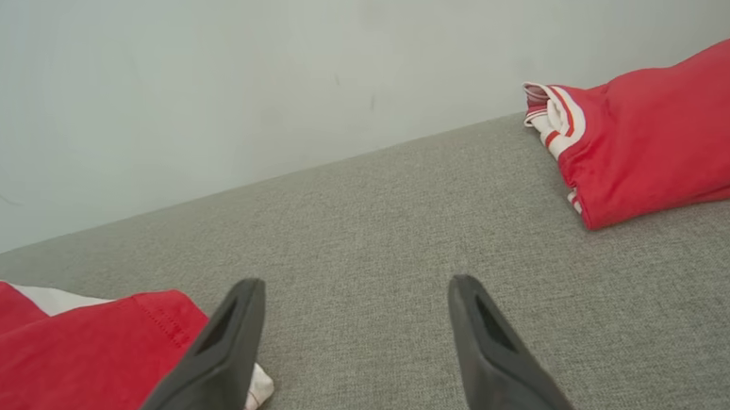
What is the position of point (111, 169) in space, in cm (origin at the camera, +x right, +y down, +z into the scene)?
(-34.1, -4.8, 62.2)

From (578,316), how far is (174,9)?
517mm

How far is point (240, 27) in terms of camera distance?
1.709ft

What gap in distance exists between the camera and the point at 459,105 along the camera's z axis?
21.21 inches

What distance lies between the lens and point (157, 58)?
54.6cm

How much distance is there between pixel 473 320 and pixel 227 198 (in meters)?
0.353

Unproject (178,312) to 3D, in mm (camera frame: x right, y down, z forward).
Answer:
(-88, 51, 214)

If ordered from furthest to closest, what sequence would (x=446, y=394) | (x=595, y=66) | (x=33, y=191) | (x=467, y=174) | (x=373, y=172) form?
(x=33, y=191) → (x=595, y=66) → (x=373, y=172) → (x=467, y=174) → (x=446, y=394)

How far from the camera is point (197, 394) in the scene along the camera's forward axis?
2.84 inches

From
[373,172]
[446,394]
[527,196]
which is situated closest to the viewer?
[446,394]

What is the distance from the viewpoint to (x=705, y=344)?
0.515 ft

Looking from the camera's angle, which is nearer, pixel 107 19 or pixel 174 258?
pixel 174 258

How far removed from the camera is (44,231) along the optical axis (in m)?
0.683

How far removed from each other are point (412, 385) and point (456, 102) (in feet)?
1.360

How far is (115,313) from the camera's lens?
0.700 feet

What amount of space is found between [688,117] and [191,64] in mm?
495

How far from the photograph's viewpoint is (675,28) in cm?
47.7

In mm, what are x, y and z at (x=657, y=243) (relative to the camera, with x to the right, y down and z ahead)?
(131, 17, 202)

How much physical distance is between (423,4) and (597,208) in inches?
13.89

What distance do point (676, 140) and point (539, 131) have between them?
0.097 meters

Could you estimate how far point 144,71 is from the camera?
0.554m

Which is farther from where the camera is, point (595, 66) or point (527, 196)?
point (595, 66)

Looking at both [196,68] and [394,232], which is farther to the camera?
[196,68]
